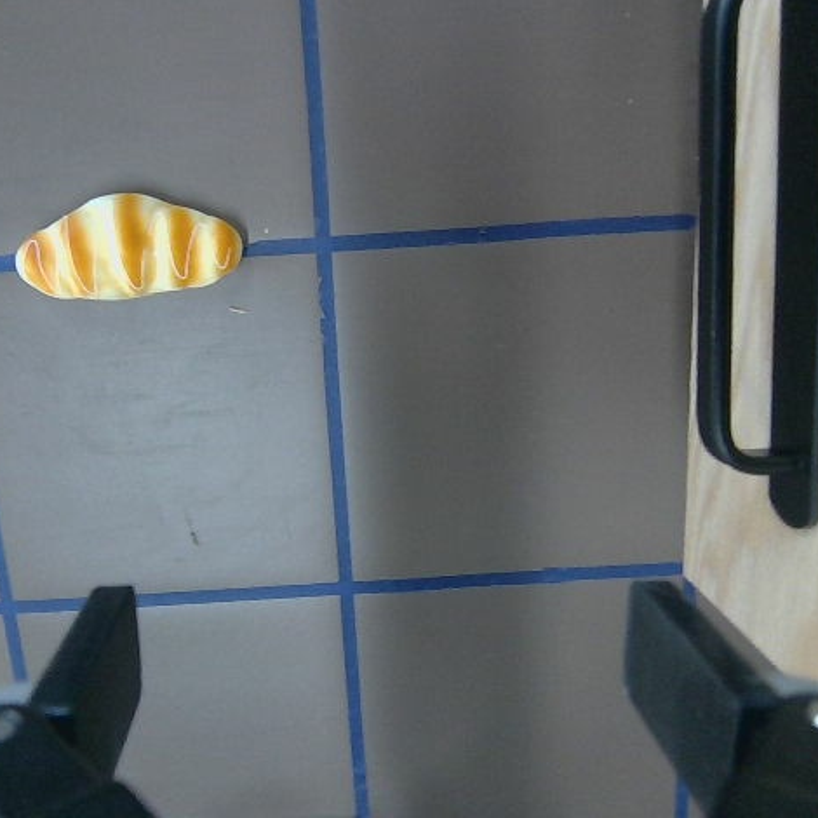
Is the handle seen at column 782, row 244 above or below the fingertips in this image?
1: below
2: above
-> 2
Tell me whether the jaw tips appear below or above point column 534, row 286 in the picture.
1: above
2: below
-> 2
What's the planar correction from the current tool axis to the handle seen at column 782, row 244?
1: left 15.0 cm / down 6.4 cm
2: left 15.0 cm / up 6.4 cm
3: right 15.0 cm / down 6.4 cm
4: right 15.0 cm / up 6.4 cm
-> 4
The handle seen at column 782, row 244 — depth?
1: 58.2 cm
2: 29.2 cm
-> 2
